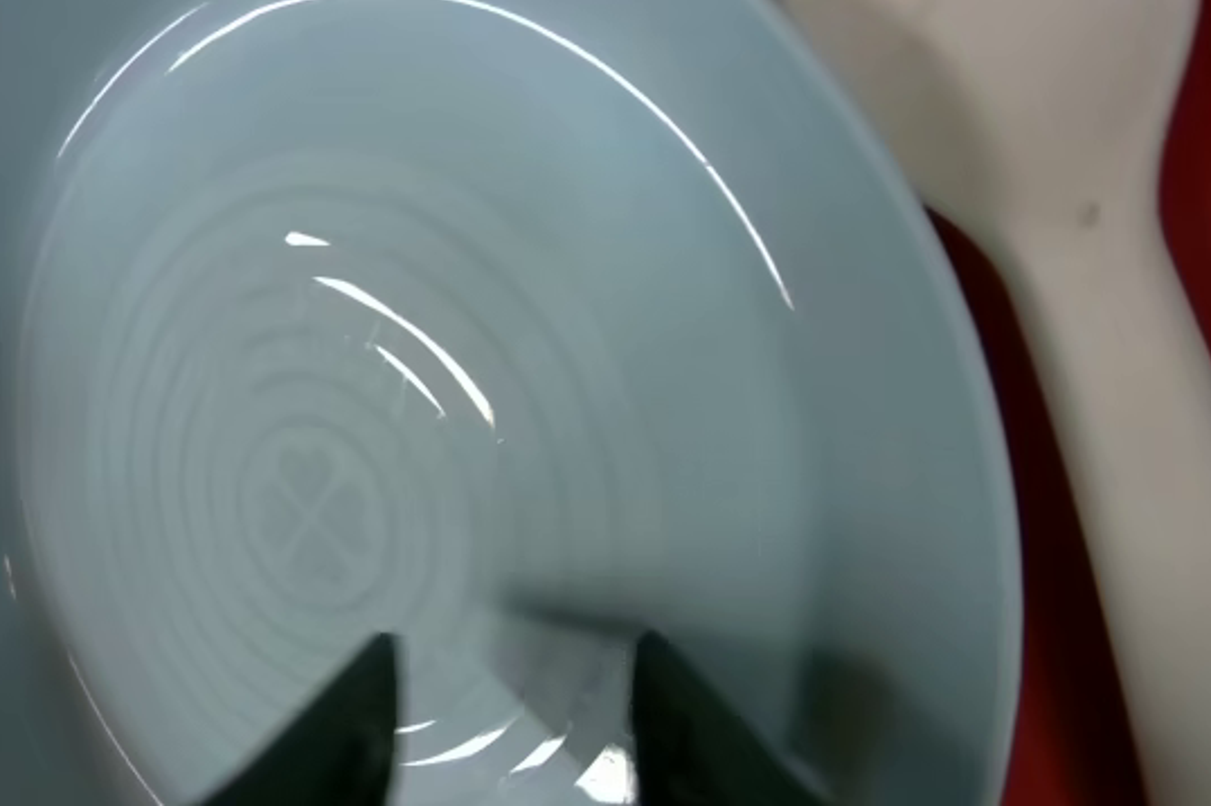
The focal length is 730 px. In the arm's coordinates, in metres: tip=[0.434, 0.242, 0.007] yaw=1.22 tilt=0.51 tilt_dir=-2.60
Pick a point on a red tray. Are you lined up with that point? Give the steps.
Red tray: pixel (1072, 759)
Where the gripper would land: (550, 629)
Offset right in the image ≈ 0.062 m
Offset up in the image ≈ -0.004 m
Image right, in the arm's axes = (cos(yaw), sin(yaw)) = (cos(1.22), sin(1.22)) = (0.344, 0.939)
Image up, in the arm's axes = (-sin(yaw), cos(yaw)) = (-0.939, 0.344)
Move = offset right × image right + offset up × image up = 0.062 × (0.344, 0.939) + (-0.004) × (-0.939, 0.344) = (0.025, 0.057) m
New position = tip + move = (0.434, 0.242) + (0.025, 0.057) = (0.459, 0.299) m
Length of the move = √(0.025² + 0.057²) = 0.062 m
Lined up (within 0.02 m)? 0.062 ≥ 0.02, so no
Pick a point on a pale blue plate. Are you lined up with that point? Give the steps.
Pale blue plate: pixel (422, 309)
Where the gripper would land: (550, 629)
Offset right in the image ≈ -0.021 m
Offset up in the image ≈ 0.047 m
Image right, in the arm's axes = (cos(yaw), sin(yaw)) = (cos(1.22), sin(1.22)) = (0.344, 0.939)
Image up, in the arm's axes = (-sin(yaw), cos(yaw)) = (-0.939, 0.344)
Move = offset right × image right + offset up × image up = -0.021 × (0.344, 0.939) + 0.047 × (-0.939, 0.344) = (-0.051, -0.004) m
New position = tip + move = (0.434, 0.242) + (-0.051, -0.004) = (0.383, 0.238) m
Length of the move = √((-0.051)² + (-0.004)²) = 0.051 m
Lined up (within 0.02 m)? 0.051 ≥ 0.02, so no
